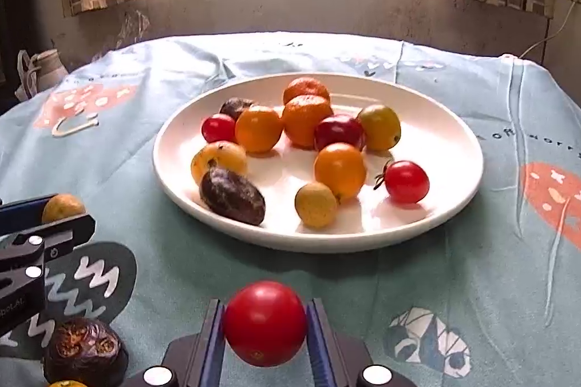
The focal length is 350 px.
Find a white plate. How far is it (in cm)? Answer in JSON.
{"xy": [457, 196], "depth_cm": 19.7}
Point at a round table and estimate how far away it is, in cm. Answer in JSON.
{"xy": [531, 362], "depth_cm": 12.7}
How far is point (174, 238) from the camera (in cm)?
22.6
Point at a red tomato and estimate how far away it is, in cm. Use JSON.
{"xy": [265, 323], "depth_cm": 10.8}
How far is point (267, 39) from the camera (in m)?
0.60
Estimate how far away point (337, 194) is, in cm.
22.1
